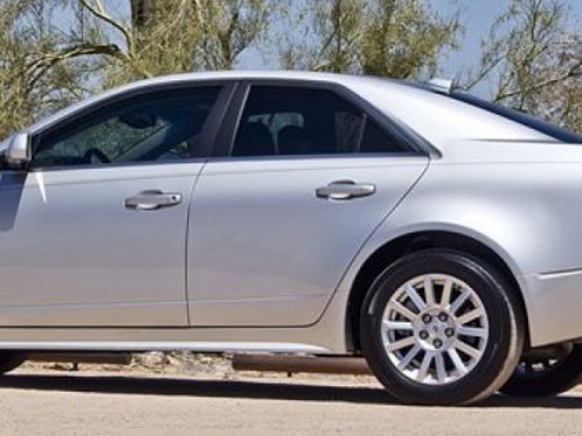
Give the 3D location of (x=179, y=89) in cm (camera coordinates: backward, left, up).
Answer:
(-1043, 58, 68)

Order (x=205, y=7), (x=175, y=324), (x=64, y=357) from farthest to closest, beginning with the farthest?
1. (x=205, y=7)
2. (x=64, y=357)
3. (x=175, y=324)

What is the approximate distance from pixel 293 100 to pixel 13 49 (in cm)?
2334

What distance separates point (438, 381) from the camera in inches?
374

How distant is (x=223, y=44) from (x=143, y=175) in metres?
23.2

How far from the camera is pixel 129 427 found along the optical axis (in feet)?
28.3

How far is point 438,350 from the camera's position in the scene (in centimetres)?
950

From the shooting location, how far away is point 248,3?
111 feet

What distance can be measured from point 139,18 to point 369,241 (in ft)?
80.8

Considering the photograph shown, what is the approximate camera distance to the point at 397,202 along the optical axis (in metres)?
9.65

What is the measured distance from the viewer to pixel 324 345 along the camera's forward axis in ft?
32.1

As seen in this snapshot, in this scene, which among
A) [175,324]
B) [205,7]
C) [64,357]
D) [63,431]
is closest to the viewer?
[63,431]

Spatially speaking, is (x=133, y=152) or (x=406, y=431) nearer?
(x=406, y=431)

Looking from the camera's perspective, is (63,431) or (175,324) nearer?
(63,431)

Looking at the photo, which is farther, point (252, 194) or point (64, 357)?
point (64, 357)

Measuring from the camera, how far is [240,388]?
36.6 feet

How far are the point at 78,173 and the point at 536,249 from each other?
2.45 meters

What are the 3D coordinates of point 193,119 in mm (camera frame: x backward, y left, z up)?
(-10337, 507, 511)

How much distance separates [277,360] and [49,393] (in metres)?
2.62

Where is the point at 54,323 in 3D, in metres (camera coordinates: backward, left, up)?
(-10.23, 1.22, -0.54)

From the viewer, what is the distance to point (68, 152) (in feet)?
34.3

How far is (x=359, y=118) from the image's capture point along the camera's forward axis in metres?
10.1

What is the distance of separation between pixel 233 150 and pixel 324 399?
1.37 meters
